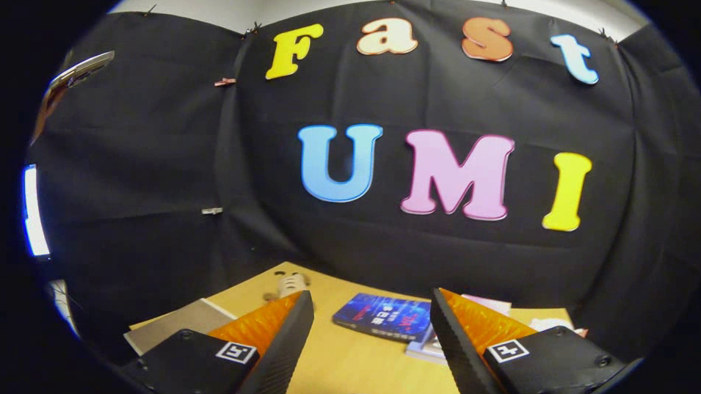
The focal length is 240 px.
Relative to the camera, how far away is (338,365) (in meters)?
0.43

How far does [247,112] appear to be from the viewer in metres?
1.13

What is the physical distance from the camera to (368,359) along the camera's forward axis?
0.46 meters

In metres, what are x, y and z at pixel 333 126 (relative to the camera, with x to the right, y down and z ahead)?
(-0.071, -0.315, 0.905)

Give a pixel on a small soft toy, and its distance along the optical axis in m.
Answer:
[291, 284], 0.735 m

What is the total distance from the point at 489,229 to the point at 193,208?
1295 mm

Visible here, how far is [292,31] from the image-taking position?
0.97 metres

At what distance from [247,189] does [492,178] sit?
110.7 centimetres

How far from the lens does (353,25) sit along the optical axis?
32.48 inches

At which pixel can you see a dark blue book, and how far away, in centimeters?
(383, 315), 58.0 centimeters

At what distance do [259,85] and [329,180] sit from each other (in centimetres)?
73.8

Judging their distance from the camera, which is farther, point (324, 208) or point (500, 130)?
point (324, 208)

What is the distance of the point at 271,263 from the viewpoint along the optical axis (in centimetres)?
116.6

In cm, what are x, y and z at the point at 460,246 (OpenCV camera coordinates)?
(36.8, 19.3, 73.8)

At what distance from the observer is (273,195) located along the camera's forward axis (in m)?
1.09

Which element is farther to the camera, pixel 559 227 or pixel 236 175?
pixel 236 175

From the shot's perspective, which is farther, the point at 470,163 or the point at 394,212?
the point at 394,212

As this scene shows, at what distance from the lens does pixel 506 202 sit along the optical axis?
0.66 m

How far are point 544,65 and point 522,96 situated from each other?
20.9 cm

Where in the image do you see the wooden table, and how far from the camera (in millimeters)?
(349, 363), 443 millimeters
